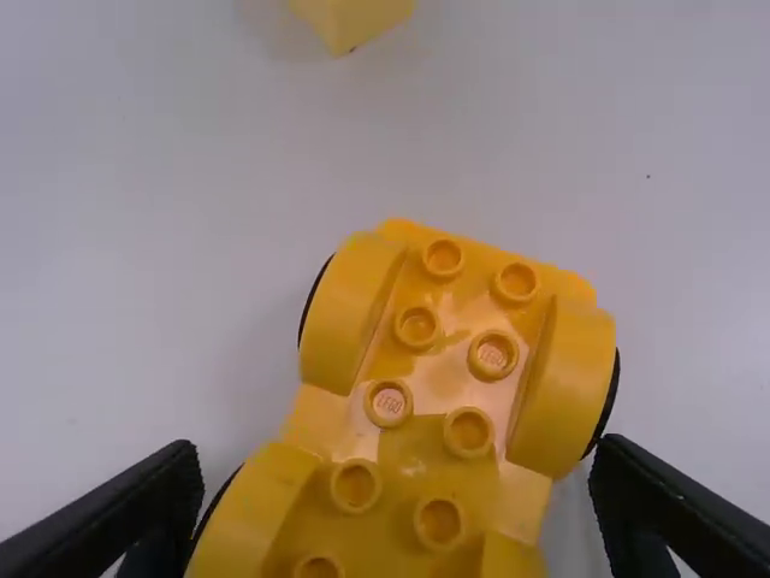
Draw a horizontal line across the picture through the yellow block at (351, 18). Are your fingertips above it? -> No
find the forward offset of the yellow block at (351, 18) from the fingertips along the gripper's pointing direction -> Approx. 97 millimetres
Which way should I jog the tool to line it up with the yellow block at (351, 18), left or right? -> Left
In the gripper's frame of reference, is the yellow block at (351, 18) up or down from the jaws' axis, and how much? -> Up by 85 millimetres
